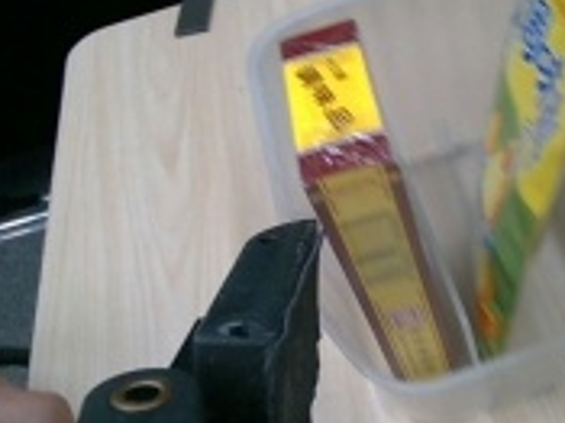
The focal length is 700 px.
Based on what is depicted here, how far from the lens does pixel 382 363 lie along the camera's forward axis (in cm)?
23.3

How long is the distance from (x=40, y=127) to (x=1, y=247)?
0.973ft

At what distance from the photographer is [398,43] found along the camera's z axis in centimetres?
28.4

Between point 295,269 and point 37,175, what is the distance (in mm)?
1232

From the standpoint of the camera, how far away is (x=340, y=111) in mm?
179

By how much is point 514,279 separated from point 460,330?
0.055m

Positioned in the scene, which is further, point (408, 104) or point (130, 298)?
point (130, 298)

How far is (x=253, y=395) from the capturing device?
72mm

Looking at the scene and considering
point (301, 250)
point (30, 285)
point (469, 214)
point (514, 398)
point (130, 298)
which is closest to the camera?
point (301, 250)

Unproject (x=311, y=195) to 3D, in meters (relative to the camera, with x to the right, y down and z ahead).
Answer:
(0.008, -0.004, 0.171)

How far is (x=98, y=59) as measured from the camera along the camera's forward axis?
452 millimetres

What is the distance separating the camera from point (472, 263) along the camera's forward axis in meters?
0.285

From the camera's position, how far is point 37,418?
7.98 inches

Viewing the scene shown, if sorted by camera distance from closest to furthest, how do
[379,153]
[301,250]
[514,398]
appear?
[301,250], [379,153], [514,398]

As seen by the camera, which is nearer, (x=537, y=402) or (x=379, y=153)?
(x=379, y=153)

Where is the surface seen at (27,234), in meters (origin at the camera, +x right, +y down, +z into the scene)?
(-0.451, 0.042, 1.336)

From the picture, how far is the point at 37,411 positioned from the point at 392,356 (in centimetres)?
10.8

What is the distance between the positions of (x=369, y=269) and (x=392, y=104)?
0.128 meters

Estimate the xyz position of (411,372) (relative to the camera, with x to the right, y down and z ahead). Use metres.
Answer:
(0.046, 0.057, 0.242)

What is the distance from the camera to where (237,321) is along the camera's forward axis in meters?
0.076

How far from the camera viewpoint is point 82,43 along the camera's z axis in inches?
18.45

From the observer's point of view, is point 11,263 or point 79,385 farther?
point 11,263

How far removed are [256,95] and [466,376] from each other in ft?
0.398
